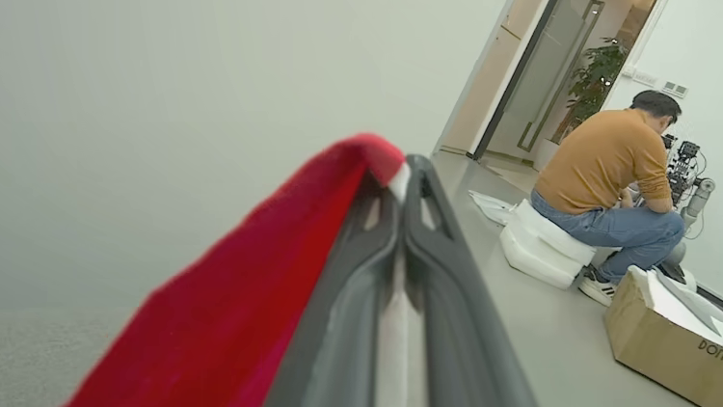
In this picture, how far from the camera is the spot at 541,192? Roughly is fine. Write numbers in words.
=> Two hundred twenty-one centimetres.
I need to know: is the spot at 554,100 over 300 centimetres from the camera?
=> Yes.
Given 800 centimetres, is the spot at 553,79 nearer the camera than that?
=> Yes.
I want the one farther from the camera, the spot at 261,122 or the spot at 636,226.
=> The spot at 636,226.
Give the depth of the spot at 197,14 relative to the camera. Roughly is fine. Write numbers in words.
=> Sixty-seven centimetres.
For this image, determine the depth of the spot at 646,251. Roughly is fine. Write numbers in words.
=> Two hundred eight centimetres.
